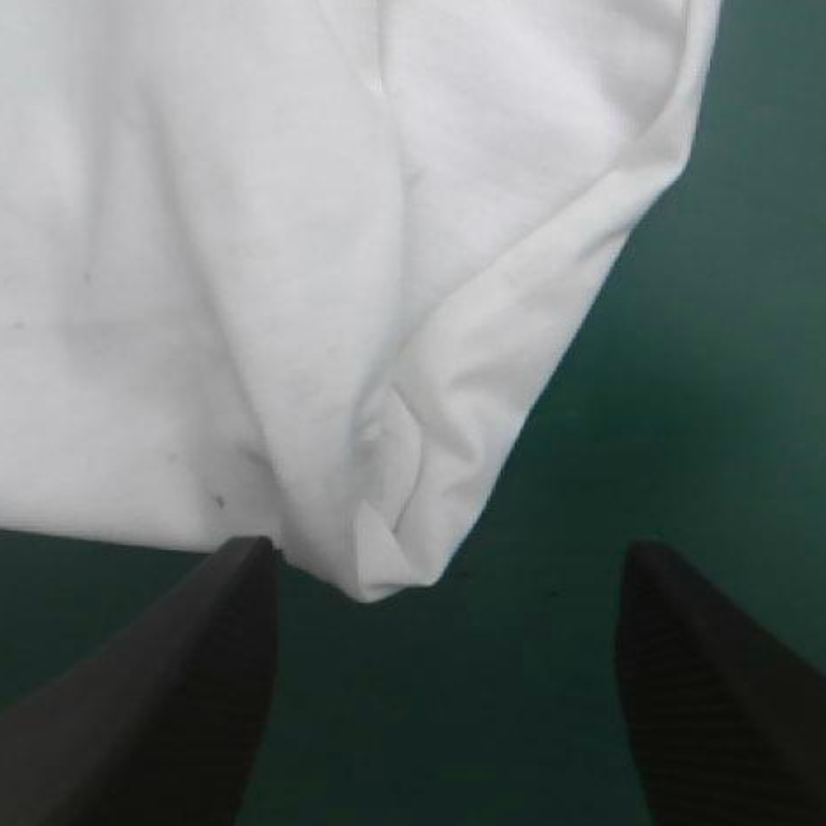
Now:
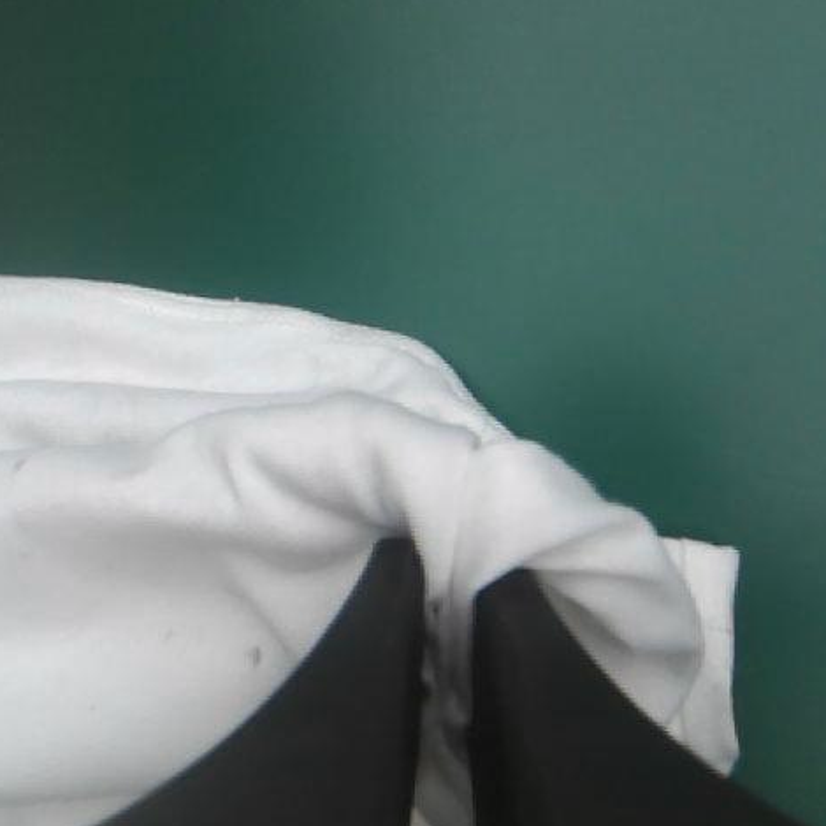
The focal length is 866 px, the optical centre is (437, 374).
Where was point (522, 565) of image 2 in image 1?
moved
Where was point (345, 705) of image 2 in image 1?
on the gripper
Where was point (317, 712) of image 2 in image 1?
on the gripper
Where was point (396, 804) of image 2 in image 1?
on the gripper
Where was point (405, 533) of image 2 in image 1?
moved
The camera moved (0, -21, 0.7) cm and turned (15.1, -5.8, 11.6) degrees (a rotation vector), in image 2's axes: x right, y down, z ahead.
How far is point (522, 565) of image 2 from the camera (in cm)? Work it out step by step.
In image 1: it moved, so can't triangulate
Depth ≈ 10.5 cm
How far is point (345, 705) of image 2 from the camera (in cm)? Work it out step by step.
In image 1: it moves with the camera, so can't triangulate
Depth ≈ 7.8 cm
